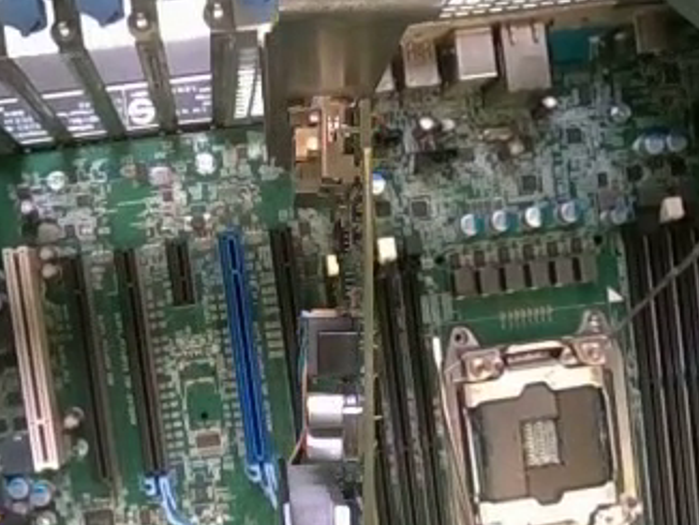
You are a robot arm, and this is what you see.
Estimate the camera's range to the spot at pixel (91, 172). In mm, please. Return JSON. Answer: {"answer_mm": 327}
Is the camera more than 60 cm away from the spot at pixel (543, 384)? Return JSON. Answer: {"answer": false}
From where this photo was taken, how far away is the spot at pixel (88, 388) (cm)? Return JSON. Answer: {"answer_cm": 32.0}
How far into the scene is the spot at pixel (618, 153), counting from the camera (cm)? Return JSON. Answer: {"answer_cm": 36.1}
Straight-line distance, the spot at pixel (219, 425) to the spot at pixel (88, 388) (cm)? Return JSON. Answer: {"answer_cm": 5.3}
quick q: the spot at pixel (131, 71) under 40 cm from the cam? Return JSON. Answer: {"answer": true}
